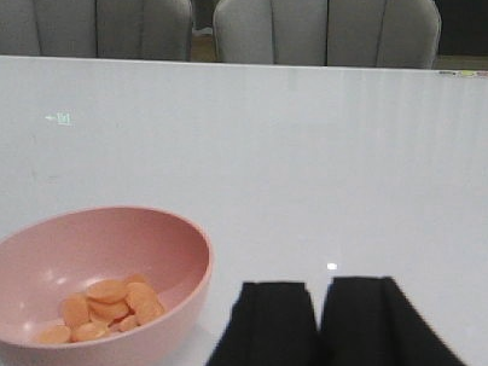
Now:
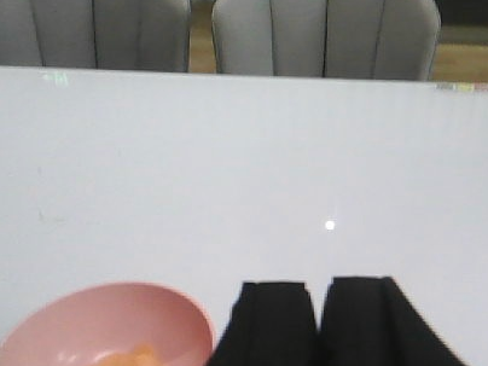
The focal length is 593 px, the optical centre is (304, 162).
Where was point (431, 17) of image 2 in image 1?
[433, 19]
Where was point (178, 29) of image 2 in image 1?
[179, 30]
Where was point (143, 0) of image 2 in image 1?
[144, 5]
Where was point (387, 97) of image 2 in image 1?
[389, 80]
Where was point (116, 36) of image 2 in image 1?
[117, 42]
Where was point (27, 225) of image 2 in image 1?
[19, 180]
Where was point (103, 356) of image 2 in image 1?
[93, 283]
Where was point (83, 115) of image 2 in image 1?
[81, 92]
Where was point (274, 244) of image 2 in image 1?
[275, 198]
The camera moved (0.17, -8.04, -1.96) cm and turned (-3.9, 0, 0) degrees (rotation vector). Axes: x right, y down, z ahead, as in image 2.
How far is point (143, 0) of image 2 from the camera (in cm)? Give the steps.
Match in image 1: (144, 5)
Lens distortion: small
With the camera's turn undone = (144, 5) rotated by (3.9, 0, 0) degrees = (141, -39)
Parallax in y = -39 - 0 = -39 px
Pixels from centre = -39 - 162 = -201 px
Depth = (focal length × move down - pixels from centre × move ahead) / parallax = (593 × (-8.04) - (-201) × (-1.96)) / (-39) = (-4767.72 - 393.96) / (-39) = -5161.68 / (-39) = 132.4 cm
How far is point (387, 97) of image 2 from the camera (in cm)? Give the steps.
Match in image 1: (389, 80)
Lens distortion: small
With the camera's turn undone = (389, 80) rotated by (3.9, 0, 0) degrees = (390, 38)
Parallax in y = 38 - 97 = -59 px
Pixels from centre = 38 - 162 = -124 px
Depth = (focal length × move down - pixels from centre × move ahead) / parallax = (593 × (-8.04) - (-124) × (-1.96)) / (-59) = (-4767.72 - 243.04) / (-59) = -5010.76 / (-59) = 84.9 cm
